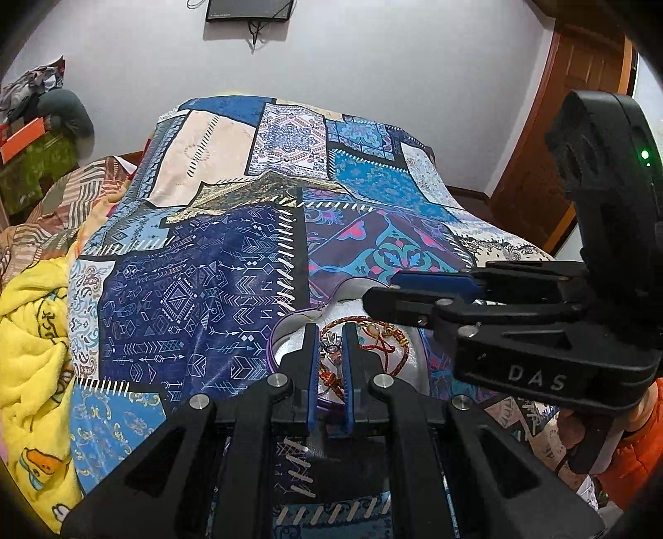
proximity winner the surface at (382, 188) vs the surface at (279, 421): the surface at (279, 421)
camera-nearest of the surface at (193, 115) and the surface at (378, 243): the surface at (378, 243)
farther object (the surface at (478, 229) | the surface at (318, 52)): the surface at (318, 52)
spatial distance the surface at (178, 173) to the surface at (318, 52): 1106 millimetres
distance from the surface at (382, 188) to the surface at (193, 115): 450 millimetres
